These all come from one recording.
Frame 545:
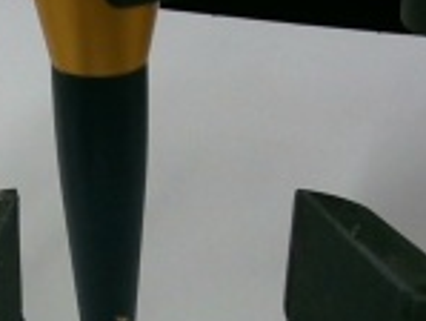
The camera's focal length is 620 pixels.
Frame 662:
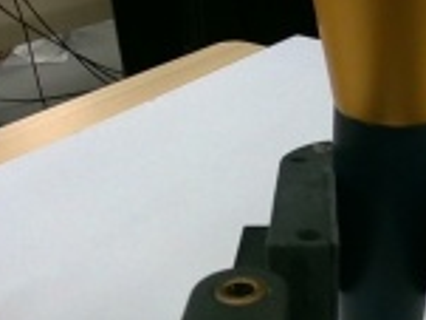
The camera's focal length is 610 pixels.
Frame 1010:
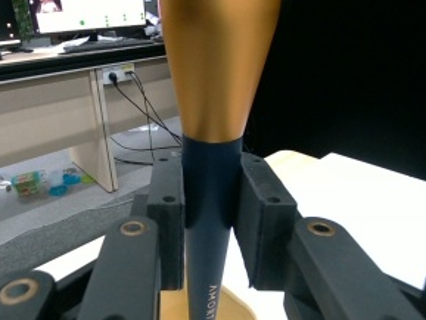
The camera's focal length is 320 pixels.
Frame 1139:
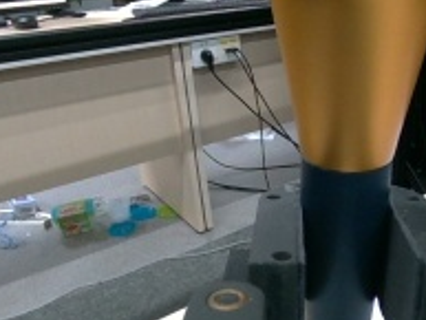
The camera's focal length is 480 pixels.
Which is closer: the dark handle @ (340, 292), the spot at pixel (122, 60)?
dark handle @ (340, 292)
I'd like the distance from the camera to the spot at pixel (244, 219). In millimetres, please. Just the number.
1876
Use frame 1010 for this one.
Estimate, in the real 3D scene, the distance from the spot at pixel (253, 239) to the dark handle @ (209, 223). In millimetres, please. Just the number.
13
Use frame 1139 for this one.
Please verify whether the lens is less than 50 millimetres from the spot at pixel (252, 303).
no
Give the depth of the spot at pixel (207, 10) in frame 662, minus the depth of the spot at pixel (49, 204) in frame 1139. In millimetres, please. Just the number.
-719
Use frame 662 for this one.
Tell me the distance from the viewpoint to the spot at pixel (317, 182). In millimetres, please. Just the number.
81
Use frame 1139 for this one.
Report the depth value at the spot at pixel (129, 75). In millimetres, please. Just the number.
1490
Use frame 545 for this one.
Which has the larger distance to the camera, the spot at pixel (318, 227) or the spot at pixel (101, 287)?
spot at pixel (101, 287)
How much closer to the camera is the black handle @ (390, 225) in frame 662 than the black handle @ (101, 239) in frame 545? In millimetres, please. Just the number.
43
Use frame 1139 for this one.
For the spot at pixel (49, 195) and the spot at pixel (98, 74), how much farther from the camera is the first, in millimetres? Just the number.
793
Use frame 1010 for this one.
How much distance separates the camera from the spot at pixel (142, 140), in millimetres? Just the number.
2303
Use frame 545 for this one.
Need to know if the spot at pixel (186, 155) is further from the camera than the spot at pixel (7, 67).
no
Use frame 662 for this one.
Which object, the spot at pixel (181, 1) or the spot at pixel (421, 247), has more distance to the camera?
spot at pixel (181, 1)
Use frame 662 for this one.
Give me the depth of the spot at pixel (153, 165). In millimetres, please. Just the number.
422
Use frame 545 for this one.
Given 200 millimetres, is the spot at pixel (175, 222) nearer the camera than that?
no
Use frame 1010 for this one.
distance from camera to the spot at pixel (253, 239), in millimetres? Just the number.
80
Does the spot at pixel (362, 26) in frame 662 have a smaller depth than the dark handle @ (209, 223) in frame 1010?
yes
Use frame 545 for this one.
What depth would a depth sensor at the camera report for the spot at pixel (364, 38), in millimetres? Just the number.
490
